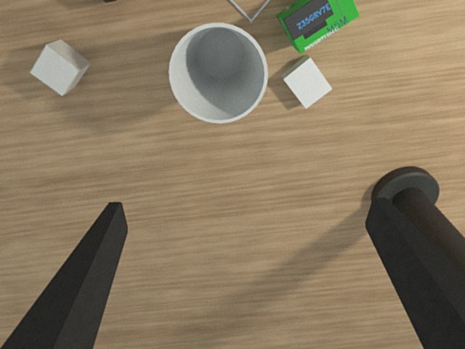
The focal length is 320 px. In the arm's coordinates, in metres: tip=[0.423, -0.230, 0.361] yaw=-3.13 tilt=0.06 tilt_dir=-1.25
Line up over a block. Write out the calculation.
Block: pixel (306, 81)
Where the gripper would land: (234, 61)
Gap right in the picture ≈ 0.084 m
Gap up in the picture ≈ -0.019 m
Picture right, in the arm's axes = (cos(yaw), sin(yaw)) = (cos(-3.13), sin(-3.13)) = (-1.000, -0.012)
Picture up, in the arm's axes = (-sin(yaw), cos(yaw)) = (0.012, -1.000)
Move = gap right × picture right + gap up × picture up = 0.084 × (-1.000, -0.012) + (-0.019) × (0.012, -1.000) = (-0.084, 0.018) m
Target = tip + move = (0.423, -0.230) + (-0.084, 0.018) = (0.339, -0.212) m
Distance to move = √((-0.084)² + 0.018²) = 0.086 m
Lined up before the move (within 0.02 m)? 0.086 ≥ 0.02, so no
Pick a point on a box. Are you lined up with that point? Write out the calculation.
Box: pixel (315, 20)
Where the gripper would land: (234, 61)
Gap right in the picture ≈ 0.078 m
Gap up in the picture ≈ 0.048 m
Picture right, in the arm's axes = (cos(yaw), sin(yaw)) = (cos(-3.13), sin(-3.13)) = (-1.000, -0.012)
Picture up, in the arm's axes = (-sin(yaw), cos(yaw)) = (0.012, -1.000)
Move = gap right × picture right + gap up × picture up = 0.078 × (-1.000, -0.012) + 0.048 × (0.012, -1.000) = (-0.077, -0.049) m
Target = tip + move = (0.423, -0.230) + (-0.077, -0.049) = (0.346, -0.279) m
Distance to move = √((-0.077)² + (-0.049)²) = 0.091 m
Lined up (within 0.02 m)? 0.091 ≥ 0.02, so no
